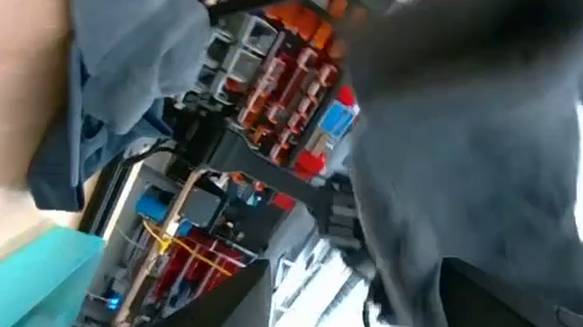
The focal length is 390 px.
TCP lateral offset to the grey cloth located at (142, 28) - left 6.8 inches
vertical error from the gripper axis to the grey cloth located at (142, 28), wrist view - up 3.4 inches
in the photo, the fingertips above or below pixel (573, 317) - above
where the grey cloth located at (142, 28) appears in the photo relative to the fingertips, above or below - above
